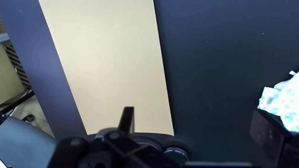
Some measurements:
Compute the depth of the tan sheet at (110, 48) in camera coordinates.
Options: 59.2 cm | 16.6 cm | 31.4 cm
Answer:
59.2 cm
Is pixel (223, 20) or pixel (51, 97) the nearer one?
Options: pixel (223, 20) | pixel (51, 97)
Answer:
pixel (223, 20)
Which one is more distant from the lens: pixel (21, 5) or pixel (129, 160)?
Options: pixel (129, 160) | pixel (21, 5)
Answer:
pixel (21, 5)
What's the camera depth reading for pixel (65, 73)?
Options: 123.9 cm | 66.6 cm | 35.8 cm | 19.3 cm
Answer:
66.6 cm
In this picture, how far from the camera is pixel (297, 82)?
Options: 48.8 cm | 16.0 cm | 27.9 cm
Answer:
48.8 cm
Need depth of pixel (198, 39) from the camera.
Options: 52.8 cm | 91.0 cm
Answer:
52.8 cm
